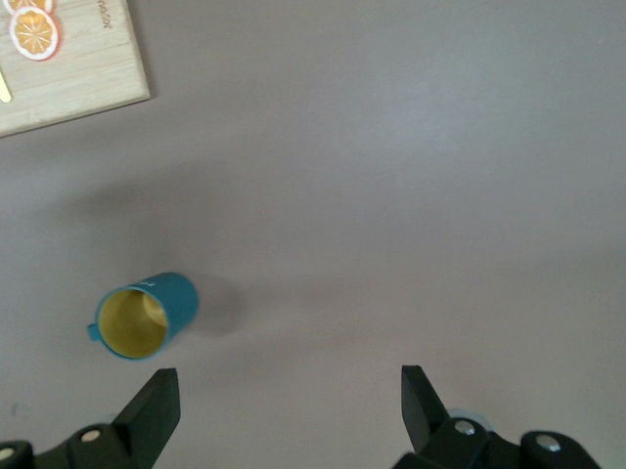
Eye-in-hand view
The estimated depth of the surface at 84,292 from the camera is 19.6 inches.
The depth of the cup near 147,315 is 18.6 inches.
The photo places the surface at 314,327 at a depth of 19.3 inches.
